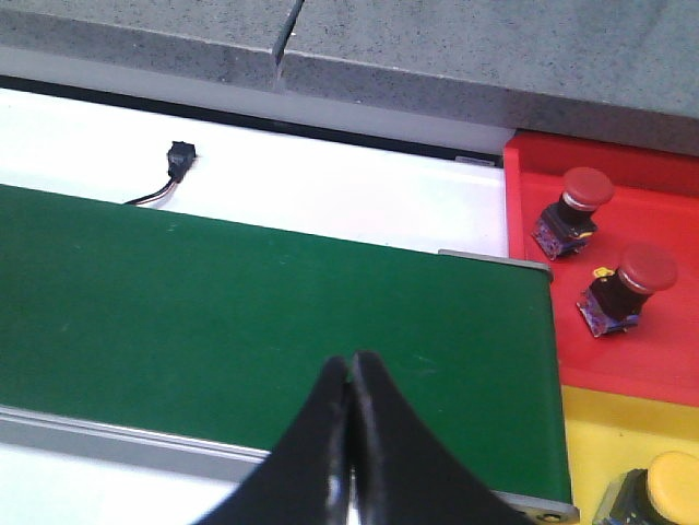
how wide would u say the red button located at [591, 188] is approx. 1.4 inches
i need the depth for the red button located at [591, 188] approx. 16.0 inches
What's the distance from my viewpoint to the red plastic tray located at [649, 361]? approx. 16.0 inches
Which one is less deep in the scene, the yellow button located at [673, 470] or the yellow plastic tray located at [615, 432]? the yellow button
